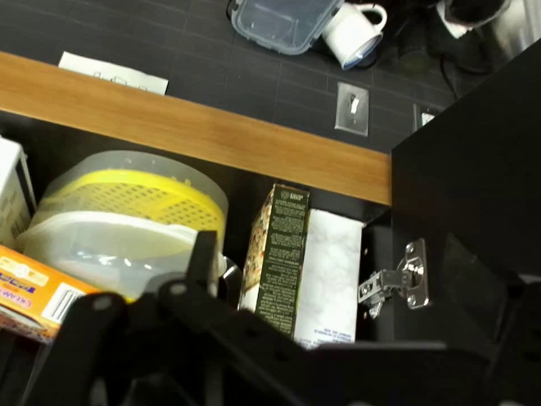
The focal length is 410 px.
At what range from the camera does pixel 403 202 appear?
0.370m

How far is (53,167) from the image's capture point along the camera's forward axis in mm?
403

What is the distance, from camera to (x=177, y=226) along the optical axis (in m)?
0.336

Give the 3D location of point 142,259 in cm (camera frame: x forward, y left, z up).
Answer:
(33.8, 10.6, -4.6)

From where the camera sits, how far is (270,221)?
0.374 metres

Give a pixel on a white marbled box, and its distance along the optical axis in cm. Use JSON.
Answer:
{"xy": [329, 276], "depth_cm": 39.5}

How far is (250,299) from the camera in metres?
0.364

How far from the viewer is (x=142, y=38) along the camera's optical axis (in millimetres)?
749

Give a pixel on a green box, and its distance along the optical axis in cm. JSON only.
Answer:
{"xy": [283, 259], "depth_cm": 36.3}

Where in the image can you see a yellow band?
(154,180)

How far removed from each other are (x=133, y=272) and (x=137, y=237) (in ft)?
0.093

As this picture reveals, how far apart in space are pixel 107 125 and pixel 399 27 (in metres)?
0.677

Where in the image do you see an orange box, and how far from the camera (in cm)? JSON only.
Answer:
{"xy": [23, 293], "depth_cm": 32.0}

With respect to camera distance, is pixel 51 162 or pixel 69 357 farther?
pixel 51 162

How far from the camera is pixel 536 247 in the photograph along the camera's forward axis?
0.233m

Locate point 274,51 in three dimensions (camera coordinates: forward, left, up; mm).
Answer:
(825, -7, 302)

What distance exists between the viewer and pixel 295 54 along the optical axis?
0.832 meters

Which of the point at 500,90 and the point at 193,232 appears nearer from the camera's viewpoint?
the point at 500,90

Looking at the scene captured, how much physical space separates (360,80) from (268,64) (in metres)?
0.197

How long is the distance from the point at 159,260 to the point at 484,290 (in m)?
0.264

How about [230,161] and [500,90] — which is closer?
[500,90]
